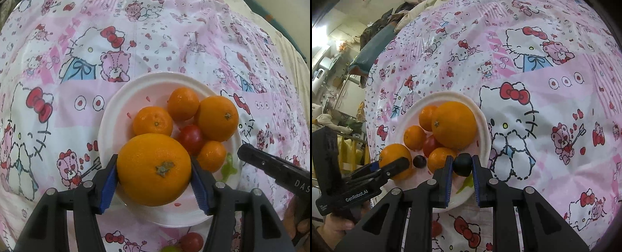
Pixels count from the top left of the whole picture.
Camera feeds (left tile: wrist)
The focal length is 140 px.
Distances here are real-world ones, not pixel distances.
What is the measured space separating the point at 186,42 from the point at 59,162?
0.27 meters

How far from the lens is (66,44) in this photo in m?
0.15

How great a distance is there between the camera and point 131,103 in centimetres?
15.9

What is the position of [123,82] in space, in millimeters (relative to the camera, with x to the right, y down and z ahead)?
(-41, -56, 166)

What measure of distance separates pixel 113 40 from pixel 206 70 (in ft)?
0.57

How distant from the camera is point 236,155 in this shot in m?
0.18

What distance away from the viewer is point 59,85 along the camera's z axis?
0.14 m

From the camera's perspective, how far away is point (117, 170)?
99mm

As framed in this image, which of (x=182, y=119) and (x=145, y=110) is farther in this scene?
(x=182, y=119)

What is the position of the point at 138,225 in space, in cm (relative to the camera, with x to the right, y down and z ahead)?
(-1.9, 11.7, 12.7)

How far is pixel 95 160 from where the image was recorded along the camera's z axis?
128 millimetres

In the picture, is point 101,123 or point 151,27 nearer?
point 101,123

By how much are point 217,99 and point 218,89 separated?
0.244 ft

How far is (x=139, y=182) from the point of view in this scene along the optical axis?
8.5 cm

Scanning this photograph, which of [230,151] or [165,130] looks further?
[230,151]

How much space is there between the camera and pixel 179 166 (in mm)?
93

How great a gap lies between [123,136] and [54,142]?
80 mm
